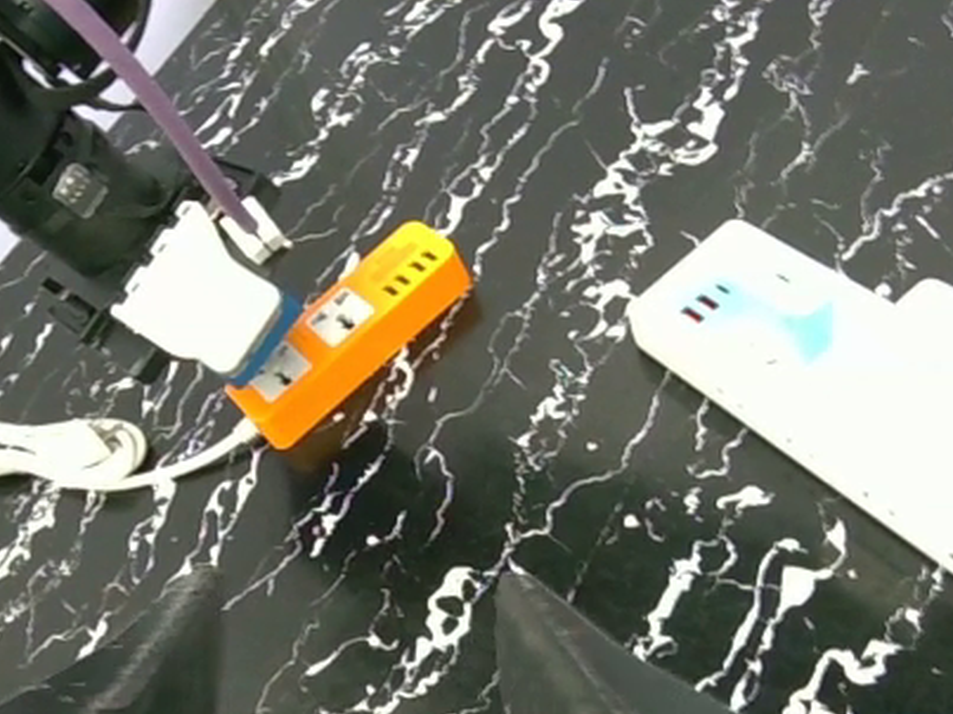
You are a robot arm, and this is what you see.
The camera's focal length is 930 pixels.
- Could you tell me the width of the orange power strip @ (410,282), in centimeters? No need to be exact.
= 6
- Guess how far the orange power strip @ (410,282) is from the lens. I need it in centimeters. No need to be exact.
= 55
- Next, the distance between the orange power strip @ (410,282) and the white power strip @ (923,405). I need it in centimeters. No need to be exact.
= 28
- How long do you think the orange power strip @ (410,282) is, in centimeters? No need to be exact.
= 16
